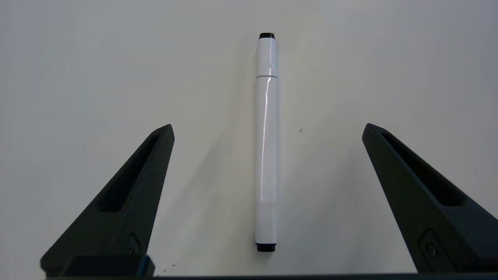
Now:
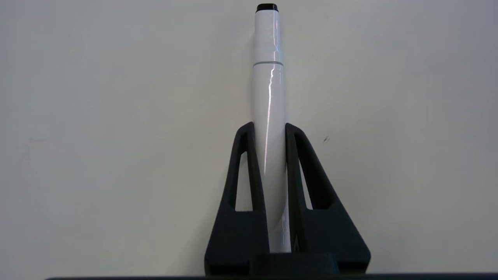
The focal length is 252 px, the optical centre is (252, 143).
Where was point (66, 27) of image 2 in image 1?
[102, 53]
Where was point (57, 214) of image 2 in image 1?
hidden
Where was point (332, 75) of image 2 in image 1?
[305, 81]
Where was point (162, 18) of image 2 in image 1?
[174, 43]
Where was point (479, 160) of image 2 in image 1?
[415, 141]
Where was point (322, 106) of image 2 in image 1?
[298, 105]
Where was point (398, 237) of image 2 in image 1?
[354, 199]
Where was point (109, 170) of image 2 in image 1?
hidden
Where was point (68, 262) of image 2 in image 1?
hidden
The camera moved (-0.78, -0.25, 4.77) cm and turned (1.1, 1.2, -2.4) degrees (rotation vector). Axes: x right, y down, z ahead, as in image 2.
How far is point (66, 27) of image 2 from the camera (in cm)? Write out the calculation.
Same point in image 1: (102, 53)
Lens distortion: small
Without the rotation = (102, 53) rotated by (-1.1, -1.2, 2.4) degrees = (100, 51)
Shift in x = 100 − 66 = 34 px
Pixels from centre = 100 − 252 = -152 px
Depth = (focal length × move right − pixels from centre × move ahead) / shift = (252 × (-0.78) − (-152) × 4.77) / 34 = (-196.56 − (-725.04)) / 34 = 528.48 / 34 = 15.5 cm
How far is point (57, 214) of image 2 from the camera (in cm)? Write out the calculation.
Same point in image 1: hidden, so can't triangulate
Estimated depth ≈ 12.8 cm
